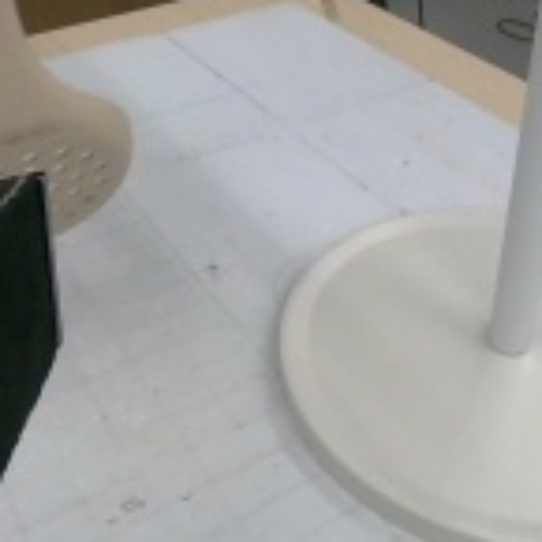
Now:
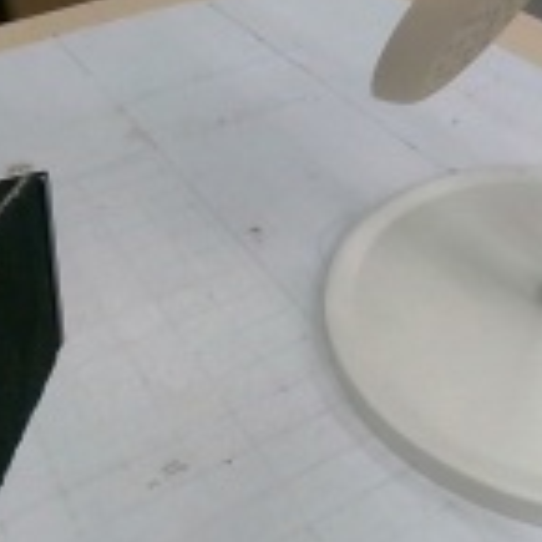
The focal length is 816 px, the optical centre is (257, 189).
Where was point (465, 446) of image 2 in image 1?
[412, 483]
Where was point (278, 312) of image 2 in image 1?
[234, 349]
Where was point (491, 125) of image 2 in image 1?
[440, 167]
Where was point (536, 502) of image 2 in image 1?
[478, 537]
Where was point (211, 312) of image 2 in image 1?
[169, 348]
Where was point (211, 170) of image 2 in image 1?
[169, 206]
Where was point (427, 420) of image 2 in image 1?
[377, 458]
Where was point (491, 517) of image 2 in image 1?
out of view
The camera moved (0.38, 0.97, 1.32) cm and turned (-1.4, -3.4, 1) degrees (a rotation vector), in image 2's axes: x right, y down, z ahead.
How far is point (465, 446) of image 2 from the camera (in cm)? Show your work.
Same point in image 1: (412, 483)
Lens distortion: small
With the camera's turn undone = (412, 483) rotated by (1.4, 3.4, -1) degrees = (466, 461)
Shift in y = 461 - 446 = 15 px
Pixels from centre = 461 - 189 = 272 px
Depth = (focal length · move down - pixels from centre · move ahead) / shift = (816 · 0.97 - 272 · 1.32) / 15 = (791.52 - 359.04) / 15 = 432.48 / 15 = 28.8 cm
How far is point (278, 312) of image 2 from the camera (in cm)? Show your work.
Same point in image 1: (234, 349)
Lens distortion: small
With the camera's turn undone = (234, 349) rotated by (1.4, 3.4, -1) degrees = (285, 328)
Shift in y = 328 - 312 = 16 px
Pixels from centre = 328 - 189 = 139 px
Depth = (focal length · move down - pixels from centre · move ahead) / shift = (816 · 0.97 - 139 · 1.32) / 16 = (791.52 - 183.48) / 16 = 608.04 / 16 = 38.0 cm
